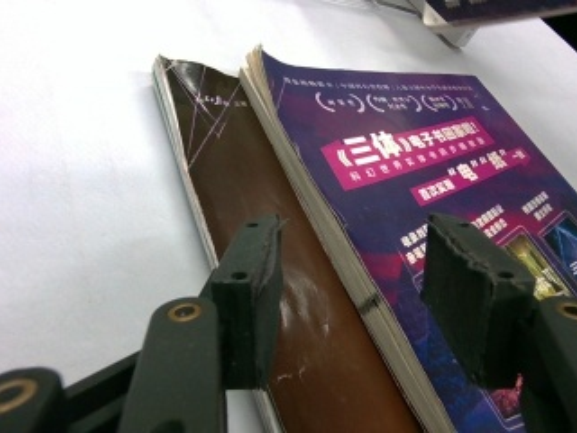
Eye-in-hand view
1. I need to know: is the point at x=332, y=98 nearer the camera than the brown-covered book at x=247, y=190 is?
no
2. I need to know: is the point at x=83, y=320 nearer the camera than the point at x=256, y=239 is?
no
3. I need to know: is the point at x=417, y=262 nearer the camera than the point at x=118, y=336 is?
no
4. How far away from the viewer does the point at x=379, y=276 sit?
14 cm
5. What's the distance between the brown-covered book at x=247, y=190 and the point at x=36, y=280?
8 cm
